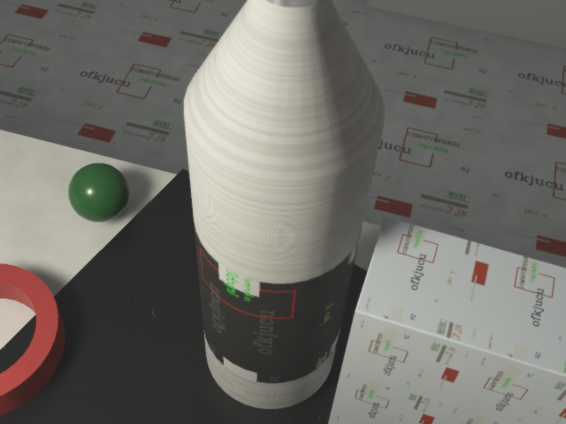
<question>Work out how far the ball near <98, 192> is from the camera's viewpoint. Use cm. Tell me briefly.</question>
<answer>53.6 cm from the camera.</answer>
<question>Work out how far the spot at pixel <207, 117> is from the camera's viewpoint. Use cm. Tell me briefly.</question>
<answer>30.0 cm from the camera.</answer>
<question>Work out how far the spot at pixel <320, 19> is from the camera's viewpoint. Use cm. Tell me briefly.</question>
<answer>27.2 cm from the camera.</answer>
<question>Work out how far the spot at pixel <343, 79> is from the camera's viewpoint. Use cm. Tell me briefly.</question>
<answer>28.8 cm from the camera.</answer>
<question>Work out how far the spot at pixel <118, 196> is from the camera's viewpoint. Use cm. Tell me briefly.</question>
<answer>54.4 cm from the camera.</answer>
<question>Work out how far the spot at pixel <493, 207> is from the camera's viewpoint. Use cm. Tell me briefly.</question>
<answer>161.7 cm from the camera.</answer>
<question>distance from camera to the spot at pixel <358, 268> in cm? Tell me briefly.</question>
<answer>54.9 cm.</answer>
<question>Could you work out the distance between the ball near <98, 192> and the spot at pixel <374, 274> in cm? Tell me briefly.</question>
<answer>Just about 25.7 cm.</answer>
